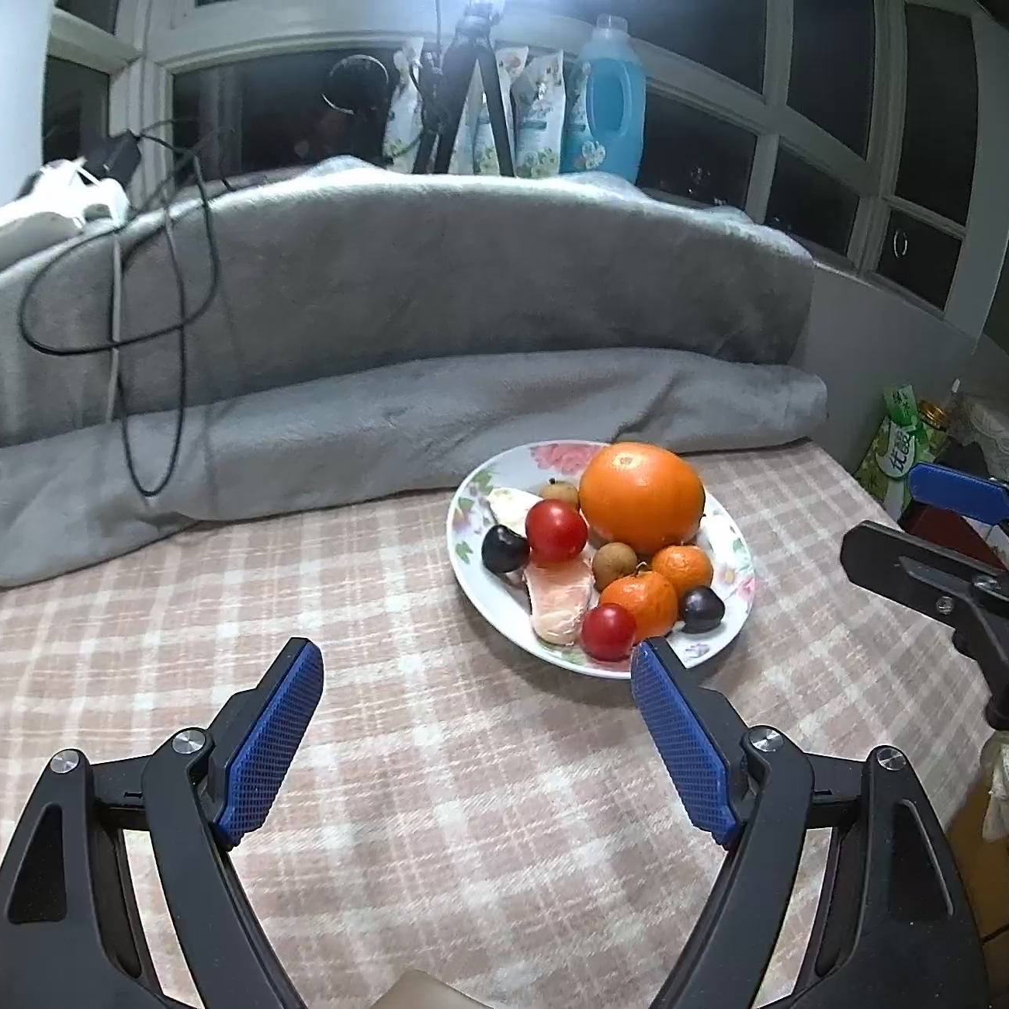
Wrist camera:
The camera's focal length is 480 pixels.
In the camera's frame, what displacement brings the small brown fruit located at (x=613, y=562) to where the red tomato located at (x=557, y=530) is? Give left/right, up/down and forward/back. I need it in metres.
left 0.035m; up 0.018m; back 0.021m
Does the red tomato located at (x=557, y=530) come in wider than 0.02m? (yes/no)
yes
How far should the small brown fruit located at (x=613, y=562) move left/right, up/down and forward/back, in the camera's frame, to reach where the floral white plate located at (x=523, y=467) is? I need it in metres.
left 0.044m; up 0.057m; forward 0.058m
